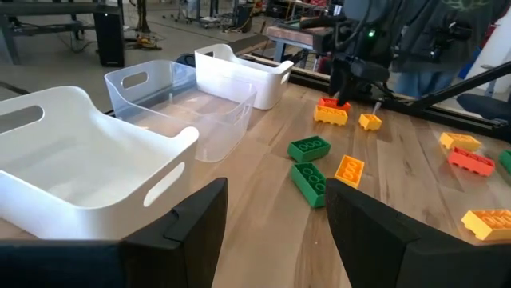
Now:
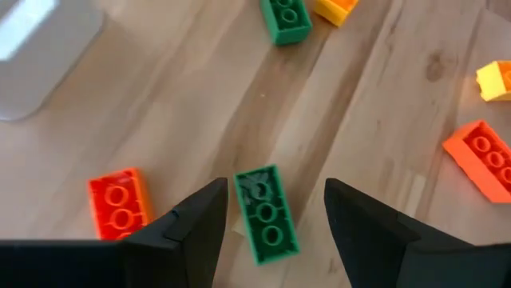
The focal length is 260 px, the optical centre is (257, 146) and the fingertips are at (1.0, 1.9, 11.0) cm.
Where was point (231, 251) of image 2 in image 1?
out of view
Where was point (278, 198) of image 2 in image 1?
out of view
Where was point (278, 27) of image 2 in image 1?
[314, 195]
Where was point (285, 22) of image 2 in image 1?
[319, 190]
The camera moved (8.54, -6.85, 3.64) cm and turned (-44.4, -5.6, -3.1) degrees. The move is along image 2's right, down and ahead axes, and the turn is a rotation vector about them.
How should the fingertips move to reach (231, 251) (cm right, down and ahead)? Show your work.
Same point in image 1: out of view, so can't triangulate
Depth ≈ 19.5 cm
Right of the camera = (x - centre x) * depth / focal length = (231 - 257) * 19.5 / 260 = -1.9 cm
Down from the camera = (y - centre y) * depth / focal length = (251 - 146) * 19.5 / 260 = 7.9 cm
From the fingertips = (right, down, depth) - fingertips = (-1.9, 7.9, 19.5) - (1.0, 1.9, 11.0) = (-2.9, 6.0, 8.5) cm
Is that point where the fingertips would close? no
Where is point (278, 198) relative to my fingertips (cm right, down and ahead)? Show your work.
Same point in image 1: out of view, so can't triangulate
Depth ≈ 19.0 cm
Right of the camera = (x - centre x) * depth / focal length = (278 - 257) * 19.0 / 260 = 1.5 cm
Down from the camera = (y - centre y) * depth / focal length = (198 - 146) * 19.0 / 260 = 3.8 cm
From the fingertips = (right, down, depth) - fingertips = (1.5, 3.8, 19.0) - (1.0, 1.9, 11.0) = (0.5, 1.9, 8.0) cm
Is that point where the fingertips would close? no
